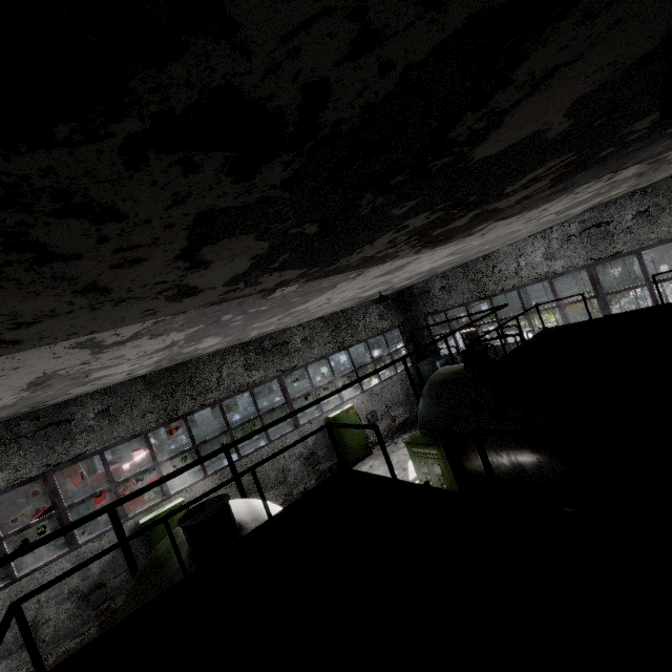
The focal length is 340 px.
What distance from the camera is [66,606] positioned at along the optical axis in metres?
9.58

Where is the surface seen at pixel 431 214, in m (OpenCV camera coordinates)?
(1.11, -1.42, 3.93)

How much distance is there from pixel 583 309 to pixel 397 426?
19641mm

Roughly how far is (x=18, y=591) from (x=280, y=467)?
8033 mm

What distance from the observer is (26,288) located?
203cm

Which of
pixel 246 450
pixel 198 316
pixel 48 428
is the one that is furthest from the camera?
pixel 246 450

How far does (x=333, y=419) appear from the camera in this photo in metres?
15.0

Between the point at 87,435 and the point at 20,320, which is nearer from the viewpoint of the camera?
the point at 20,320

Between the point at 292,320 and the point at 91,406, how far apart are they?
23.0ft

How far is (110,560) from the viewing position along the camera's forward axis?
10.3m

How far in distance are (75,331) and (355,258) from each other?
11.3ft

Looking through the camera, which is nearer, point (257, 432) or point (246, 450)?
point (257, 432)

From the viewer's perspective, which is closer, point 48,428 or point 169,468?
point 48,428

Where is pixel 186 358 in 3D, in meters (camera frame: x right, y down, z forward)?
(-5.17, 0.78, 11.62)

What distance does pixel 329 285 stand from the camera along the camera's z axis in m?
6.61

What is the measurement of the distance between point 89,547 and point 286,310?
9.51m

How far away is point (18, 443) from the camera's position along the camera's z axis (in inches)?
380

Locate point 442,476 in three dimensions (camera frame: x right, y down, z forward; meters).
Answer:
(2.71, 3.56, 8.54)

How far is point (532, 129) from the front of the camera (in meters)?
2.48

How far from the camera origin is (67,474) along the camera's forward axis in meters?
16.3

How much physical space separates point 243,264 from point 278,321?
7.51m

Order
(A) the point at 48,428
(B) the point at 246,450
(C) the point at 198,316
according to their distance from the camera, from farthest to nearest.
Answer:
(B) the point at 246,450 > (A) the point at 48,428 > (C) the point at 198,316

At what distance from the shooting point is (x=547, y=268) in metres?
13.5
